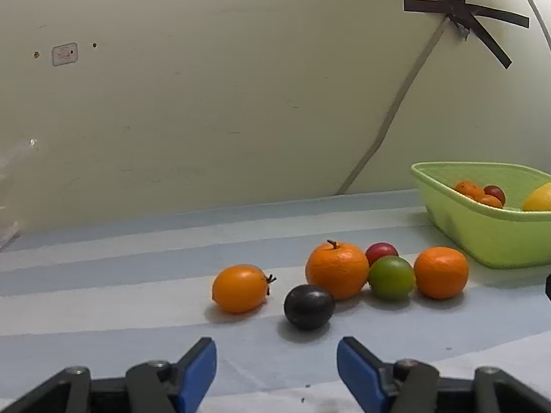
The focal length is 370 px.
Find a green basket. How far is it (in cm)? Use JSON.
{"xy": [518, 236], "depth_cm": 24.2}
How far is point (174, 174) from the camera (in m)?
0.432
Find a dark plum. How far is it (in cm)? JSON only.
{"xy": [308, 307], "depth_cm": 21.0}
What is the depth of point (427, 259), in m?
0.234
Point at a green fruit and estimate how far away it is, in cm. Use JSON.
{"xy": [392, 277], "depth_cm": 23.1}
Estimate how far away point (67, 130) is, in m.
0.376
